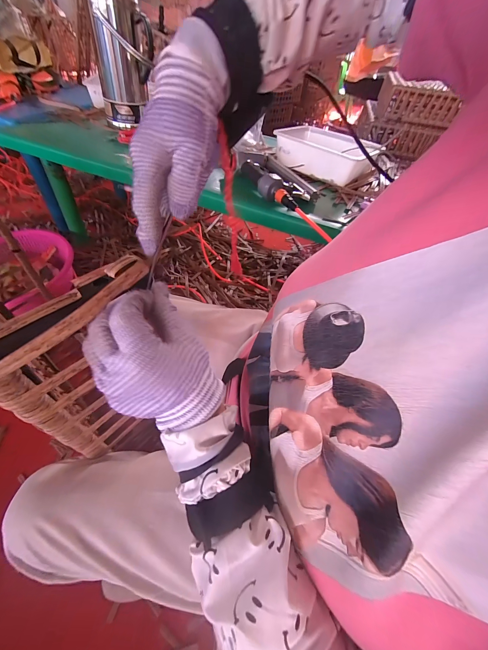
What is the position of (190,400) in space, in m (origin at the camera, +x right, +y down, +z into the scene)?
(-0.038, 0.051, 0.176)

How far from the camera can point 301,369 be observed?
0.18m

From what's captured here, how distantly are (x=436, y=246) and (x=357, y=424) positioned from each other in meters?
0.10

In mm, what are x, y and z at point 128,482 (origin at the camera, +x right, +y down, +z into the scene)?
(-134, 179, 289)

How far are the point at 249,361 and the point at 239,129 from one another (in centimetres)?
23.4

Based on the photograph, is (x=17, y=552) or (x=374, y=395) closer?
(x=374, y=395)

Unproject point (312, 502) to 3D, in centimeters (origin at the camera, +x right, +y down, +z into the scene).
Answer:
(3.7, 10.0, 15.2)

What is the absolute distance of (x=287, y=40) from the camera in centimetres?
18.7

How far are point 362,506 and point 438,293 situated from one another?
10.8 centimetres

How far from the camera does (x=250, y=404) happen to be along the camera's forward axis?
0.25 metres

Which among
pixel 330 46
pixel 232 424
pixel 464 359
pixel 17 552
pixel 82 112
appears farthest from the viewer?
pixel 82 112

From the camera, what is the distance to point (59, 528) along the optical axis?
25.6 centimetres

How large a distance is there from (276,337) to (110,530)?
26.7 cm

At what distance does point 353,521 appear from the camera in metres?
0.14

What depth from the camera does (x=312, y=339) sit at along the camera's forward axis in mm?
176

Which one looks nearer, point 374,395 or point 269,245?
point 374,395

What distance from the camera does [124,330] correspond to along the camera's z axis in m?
0.15

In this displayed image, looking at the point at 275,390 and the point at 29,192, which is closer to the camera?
the point at 275,390

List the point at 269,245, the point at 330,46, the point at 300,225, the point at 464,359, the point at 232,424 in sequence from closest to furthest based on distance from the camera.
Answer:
the point at 464,359
the point at 232,424
the point at 330,46
the point at 300,225
the point at 269,245

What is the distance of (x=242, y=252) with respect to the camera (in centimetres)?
124.2

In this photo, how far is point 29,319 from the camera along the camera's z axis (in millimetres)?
151

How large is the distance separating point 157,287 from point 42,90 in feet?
4.96

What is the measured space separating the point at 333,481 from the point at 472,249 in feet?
0.43
